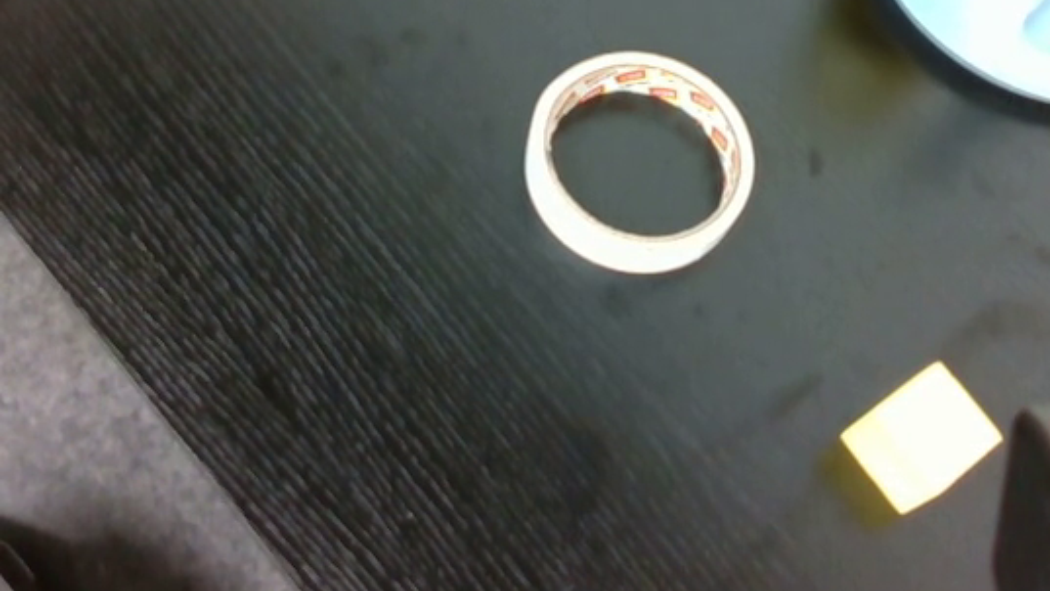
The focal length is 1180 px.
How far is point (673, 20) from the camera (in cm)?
53.2
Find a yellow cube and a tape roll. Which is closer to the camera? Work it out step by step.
Yellow cube: pixel (919, 437), depth ≈ 42.3 cm
Tape roll: pixel (640, 161), depth ≈ 49.6 cm
Comparison: 42.3 < 49.6
Closer: yellow cube
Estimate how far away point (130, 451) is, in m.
0.972
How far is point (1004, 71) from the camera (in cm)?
55.6
